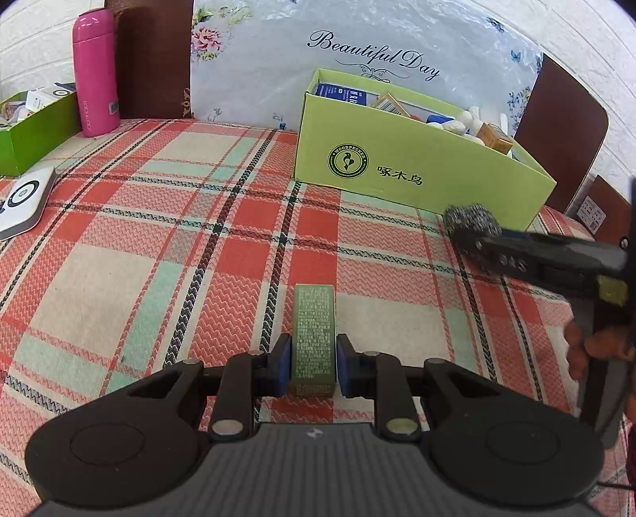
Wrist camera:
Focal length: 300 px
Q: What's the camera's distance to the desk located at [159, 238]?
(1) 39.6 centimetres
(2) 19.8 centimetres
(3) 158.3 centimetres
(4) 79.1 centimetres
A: (2)
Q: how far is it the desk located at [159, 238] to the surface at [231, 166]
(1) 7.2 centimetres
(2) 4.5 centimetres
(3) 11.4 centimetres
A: (3)
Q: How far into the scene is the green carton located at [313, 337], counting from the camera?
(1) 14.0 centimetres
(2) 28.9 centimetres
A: (1)
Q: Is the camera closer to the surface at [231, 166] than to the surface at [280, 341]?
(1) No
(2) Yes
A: (1)
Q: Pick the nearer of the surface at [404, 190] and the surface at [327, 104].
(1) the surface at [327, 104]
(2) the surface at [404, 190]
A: (1)
